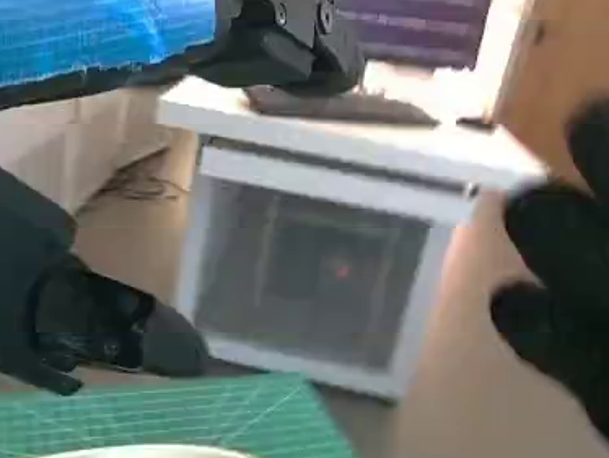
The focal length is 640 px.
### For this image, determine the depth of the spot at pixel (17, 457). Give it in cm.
~38.1 cm

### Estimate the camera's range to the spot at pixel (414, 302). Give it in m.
~1.727 m

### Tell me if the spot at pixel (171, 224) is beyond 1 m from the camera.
yes

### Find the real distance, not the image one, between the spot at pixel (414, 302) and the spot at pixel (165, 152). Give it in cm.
~218.8 cm

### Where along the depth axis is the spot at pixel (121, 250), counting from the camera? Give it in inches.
~94.2 in

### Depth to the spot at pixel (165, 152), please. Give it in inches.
~139.1 in

